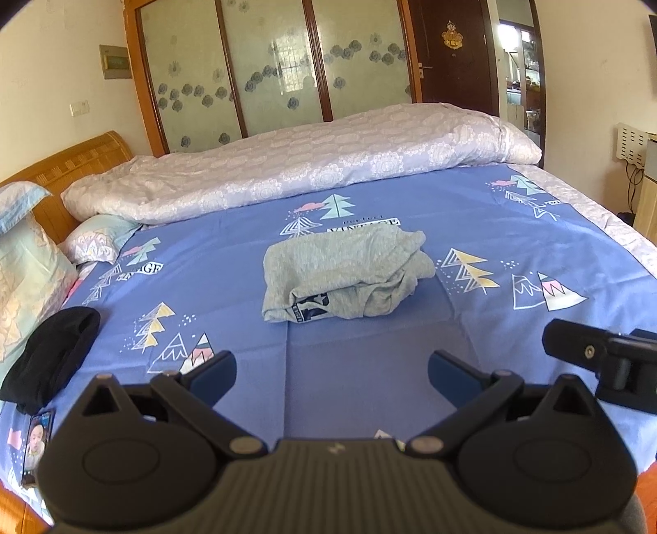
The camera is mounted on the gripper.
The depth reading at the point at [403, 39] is 167.0 cm.
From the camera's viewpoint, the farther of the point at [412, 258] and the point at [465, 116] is the point at [465, 116].
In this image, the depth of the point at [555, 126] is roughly 156.1 cm.
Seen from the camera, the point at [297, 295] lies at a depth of 44.6 cm.
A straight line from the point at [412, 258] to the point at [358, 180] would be 53.7 cm long.
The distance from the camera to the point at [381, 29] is 161.8 cm.
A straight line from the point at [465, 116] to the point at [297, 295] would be 96.2 cm long.
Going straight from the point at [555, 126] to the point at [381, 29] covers 143.6 cm.
